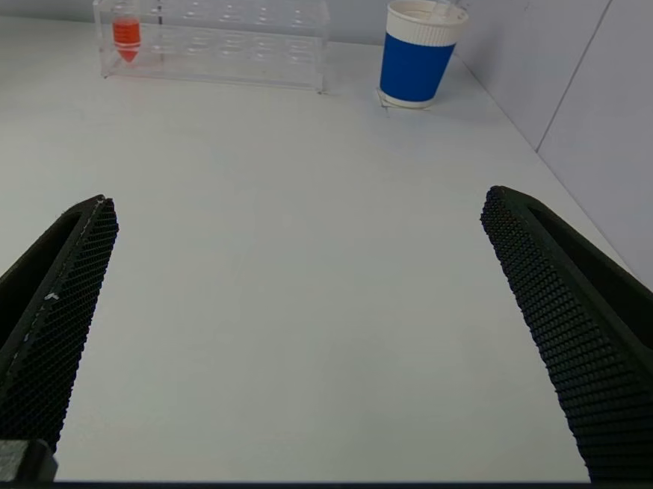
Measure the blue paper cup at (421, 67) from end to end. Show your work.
Actual size ≈ 11.0 cm
Endpoints: (417, 108), (428, 1)
Size in the image = √((428 − 417)² + (108 − 1)²) = 108 px
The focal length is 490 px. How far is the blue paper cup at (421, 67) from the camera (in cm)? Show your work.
Distance = focal length × actual size / size in the image = 490 × 11.0 / 108 = 49.9 cm
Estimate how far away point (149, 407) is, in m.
0.23
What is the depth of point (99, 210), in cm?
11.7
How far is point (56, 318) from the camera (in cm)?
8.9
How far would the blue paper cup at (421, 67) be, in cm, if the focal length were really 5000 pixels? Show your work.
Distance = focal length × actual size / size in the image = 5000 × 11.0 / 108 = 509.3 cm
